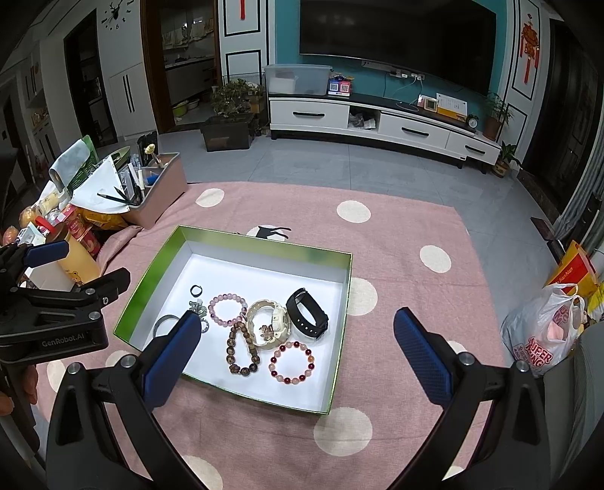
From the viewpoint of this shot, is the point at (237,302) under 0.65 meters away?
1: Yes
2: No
1
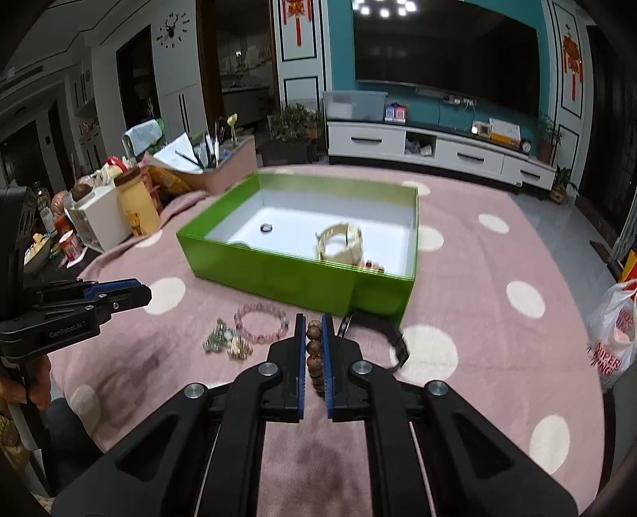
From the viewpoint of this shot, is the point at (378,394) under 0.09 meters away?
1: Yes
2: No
1
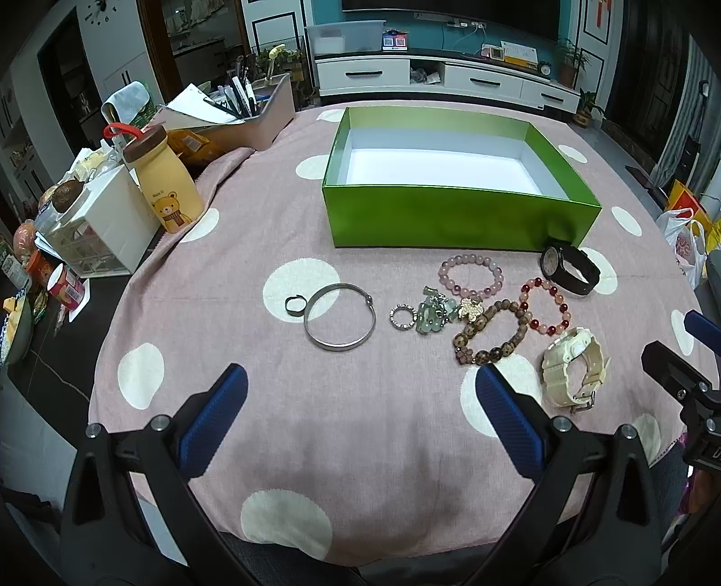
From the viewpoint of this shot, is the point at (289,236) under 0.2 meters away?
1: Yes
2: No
2
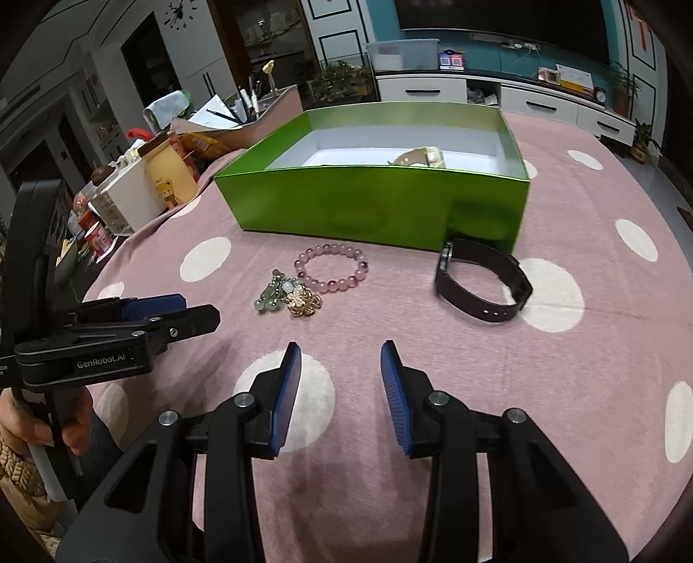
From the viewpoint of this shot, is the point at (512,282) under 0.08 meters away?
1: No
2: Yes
1
